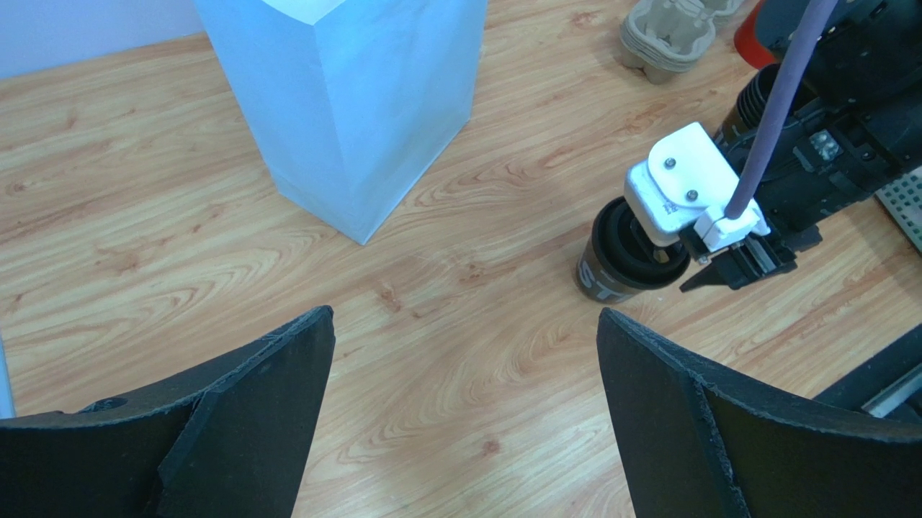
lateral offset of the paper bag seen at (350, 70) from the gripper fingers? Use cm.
left 7
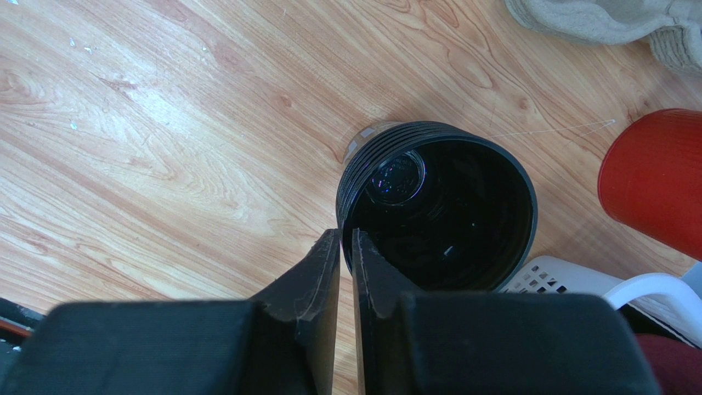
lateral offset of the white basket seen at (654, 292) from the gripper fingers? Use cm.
right 19
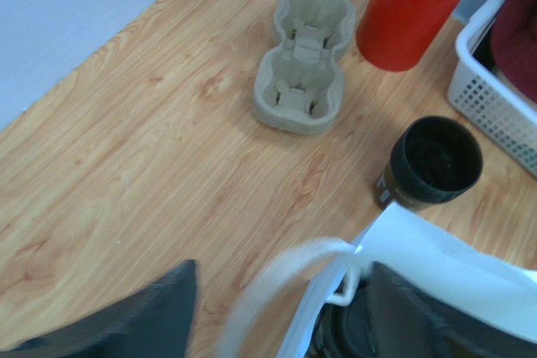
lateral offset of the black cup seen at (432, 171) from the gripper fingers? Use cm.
right 17
